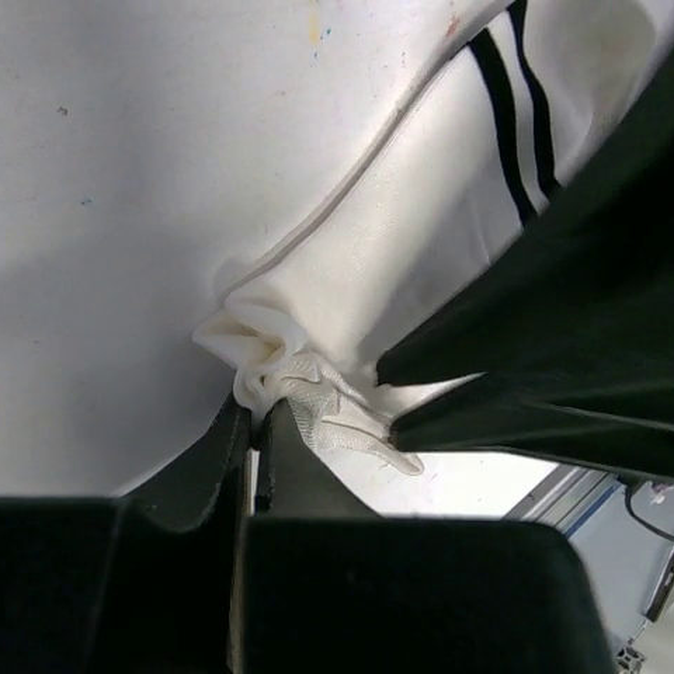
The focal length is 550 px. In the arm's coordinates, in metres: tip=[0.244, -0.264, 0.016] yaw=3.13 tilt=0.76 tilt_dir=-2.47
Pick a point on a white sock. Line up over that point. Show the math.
White sock: pixel (399, 239)
Where the gripper would land: (247, 394)
Gap right in the image ~ 0.053 m
Gap up in the image ~ 0.038 m
Image right, in the arm's axes = (cos(yaw), sin(yaw)) = (cos(3.13), sin(3.13)) = (-1.000, 0.012)
Image up, in the arm's axes = (-sin(yaw), cos(yaw)) = (-0.012, -1.000)
Move = gap right * image right + gap up * image up = 0.053 * (-1.000, 0.012) + 0.038 * (-0.012, -1.000) = (-0.053, -0.037) m
Target = tip + move = (0.244, -0.264) + (-0.053, -0.037) = (0.191, -0.301) m
Distance to move = sqrt((-0.053)**2 + (-0.037)**2) = 0.065 m
Lined up to begin with (within 0.02 m)? 0.065 >= 0.02, so no
